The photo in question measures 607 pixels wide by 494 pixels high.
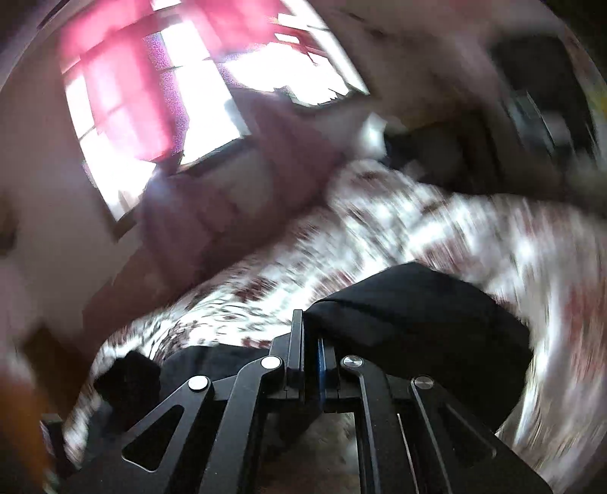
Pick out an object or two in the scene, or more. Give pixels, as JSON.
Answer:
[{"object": "bright window", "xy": [212, 95]}]

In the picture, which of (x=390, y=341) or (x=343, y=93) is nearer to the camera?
(x=390, y=341)

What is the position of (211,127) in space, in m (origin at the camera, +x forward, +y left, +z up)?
(1.020, 0.479, 0.680)

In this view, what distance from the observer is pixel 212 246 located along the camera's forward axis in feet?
3.482

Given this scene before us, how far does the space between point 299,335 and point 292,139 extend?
125.0 cm

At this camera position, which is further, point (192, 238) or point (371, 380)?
point (192, 238)

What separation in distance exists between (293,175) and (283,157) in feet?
0.376

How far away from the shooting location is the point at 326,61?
1174 millimetres

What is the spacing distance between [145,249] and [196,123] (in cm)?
69.2

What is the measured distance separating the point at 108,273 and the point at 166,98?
0.945 meters

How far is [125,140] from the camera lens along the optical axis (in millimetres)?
783

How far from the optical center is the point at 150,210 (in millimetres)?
910

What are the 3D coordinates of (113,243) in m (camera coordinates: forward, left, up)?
(0.901, 0.971, 0.073)

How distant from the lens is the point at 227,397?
6.5cm

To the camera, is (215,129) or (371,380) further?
(215,129)

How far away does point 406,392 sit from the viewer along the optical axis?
0.215 feet

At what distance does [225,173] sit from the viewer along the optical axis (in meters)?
1.061

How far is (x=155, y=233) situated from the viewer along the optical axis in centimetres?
93.4
